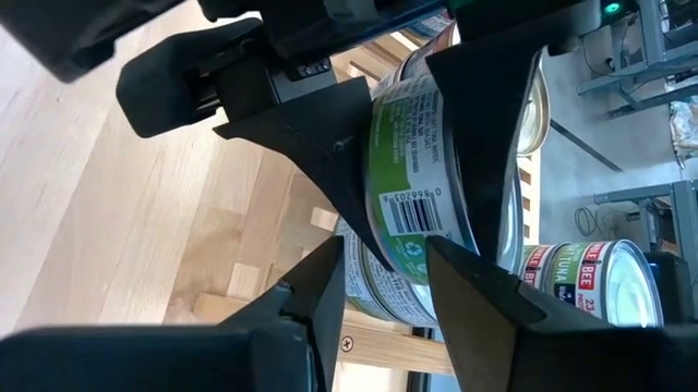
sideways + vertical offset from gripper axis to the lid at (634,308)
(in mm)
right by 163mm and down by 82mm
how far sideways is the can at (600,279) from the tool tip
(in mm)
right by 129mm
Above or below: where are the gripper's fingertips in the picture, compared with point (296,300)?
above
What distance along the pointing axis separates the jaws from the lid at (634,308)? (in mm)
roughly 78mm
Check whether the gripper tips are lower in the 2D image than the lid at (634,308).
no
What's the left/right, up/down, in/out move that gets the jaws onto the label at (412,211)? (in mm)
right by 11mm, up by 10mm and forward by 12mm
